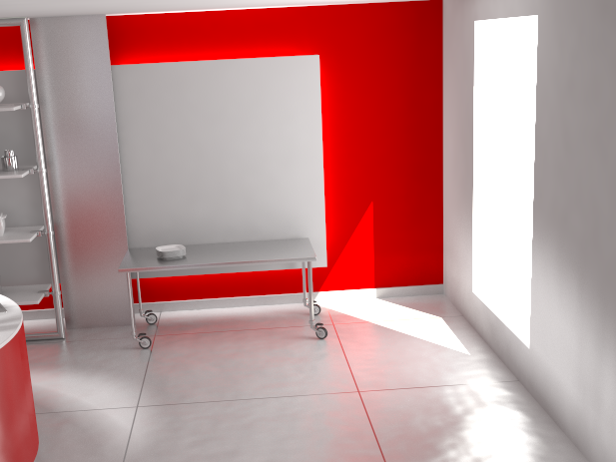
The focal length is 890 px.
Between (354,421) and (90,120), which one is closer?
(354,421)

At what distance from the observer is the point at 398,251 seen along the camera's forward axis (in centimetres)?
810

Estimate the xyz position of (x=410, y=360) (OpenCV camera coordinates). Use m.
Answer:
(0.76, 0.96, 6.53)

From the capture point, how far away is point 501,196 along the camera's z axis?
704 centimetres

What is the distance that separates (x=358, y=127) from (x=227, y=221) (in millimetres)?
1424

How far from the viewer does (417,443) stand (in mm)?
5174

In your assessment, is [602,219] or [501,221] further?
[501,221]

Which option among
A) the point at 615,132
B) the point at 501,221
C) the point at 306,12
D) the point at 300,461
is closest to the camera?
the point at 615,132

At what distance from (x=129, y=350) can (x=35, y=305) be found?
1410 mm

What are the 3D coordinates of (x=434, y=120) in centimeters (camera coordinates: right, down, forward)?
(111, -97, 788)

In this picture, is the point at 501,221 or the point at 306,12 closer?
the point at 501,221

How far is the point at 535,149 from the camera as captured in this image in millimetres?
5523

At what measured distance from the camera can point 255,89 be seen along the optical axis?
739 cm

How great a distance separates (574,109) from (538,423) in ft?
6.24

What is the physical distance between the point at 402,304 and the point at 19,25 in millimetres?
3942

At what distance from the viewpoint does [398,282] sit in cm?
815

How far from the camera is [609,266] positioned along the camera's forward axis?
177 inches

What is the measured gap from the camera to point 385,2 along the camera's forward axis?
301 inches

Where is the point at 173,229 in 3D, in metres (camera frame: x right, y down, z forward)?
(-1.16, -0.02, 7.57)

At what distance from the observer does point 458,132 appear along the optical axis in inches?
290

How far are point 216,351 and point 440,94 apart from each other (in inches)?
118

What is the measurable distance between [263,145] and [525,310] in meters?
2.55

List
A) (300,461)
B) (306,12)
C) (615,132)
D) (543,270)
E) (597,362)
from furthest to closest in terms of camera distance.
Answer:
(306,12) → (543,270) → (300,461) → (597,362) → (615,132)
